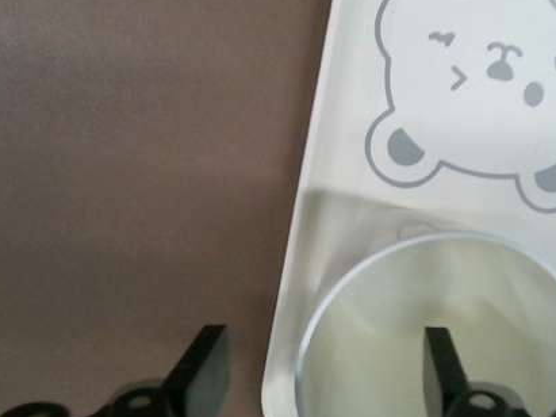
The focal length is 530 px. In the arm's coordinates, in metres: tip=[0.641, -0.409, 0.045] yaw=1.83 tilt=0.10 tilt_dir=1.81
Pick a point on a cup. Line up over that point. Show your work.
Cup: pixel (409, 272)
Going straight down, the gripper lands at: (324, 369)
Gap right in the image ~ 0.035 m
Gap up in the image ~ 0.019 m
Image right, in the arm's axes = (cos(yaw), sin(yaw)) = (cos(1.83), sin(1.83)) = (-0.256, 0.967)
Image up, in the arm's axes = (-sin(yaw), cos(yaw)) = (-0.967, -0.256)
Move = gap right * image right + gap up * image up = 0.035 * (-0.256, 0.967) + 0.019 * (-0.967, -0.256) = (-0.027, 0.029) m
New position = tip + move = (0.641, -0.409) + (-0.027, 0.029) = (0.614, -0.380) m
Length of the move = sqrt((-0.027)**2 + 0.029**2) = 0.040 m
Already lined up (within 0.02 m)? 0.040 >= 0.02, so no
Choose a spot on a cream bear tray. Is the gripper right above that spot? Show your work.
Cream bear tray: pixel (552, 91)
Going straight down, the gripper lands at: (324, 369)
Gap right in the image ~ 0.095 m
Gap up in the image ~ 0.089 m
Image right, in the arm's axes = (cos(yaw), sin(yaw)) = (cos(1.83), sin(1.83)) = (-0.256, 0.967)
Image up, in the arm's axes = (-sin(yaw), cos(yaw)) = (-0.967, -0.256)
Move = gap right * image right + gap up * image up = 0.095 * (-0.256, 0.967) + 0.089 * (-0.967, -0.256) = (-0.110, 0.069) m
New position = tip + move = (0.641, -0.409) + (-0.110, 0.069) = (0.531, -0.340) m
Length of the move = sqrt((-0.110)**2 + 0.069**2) = 0.130 m
Lined up (within 0.02 m)? 0.130 >= 0.02, so no
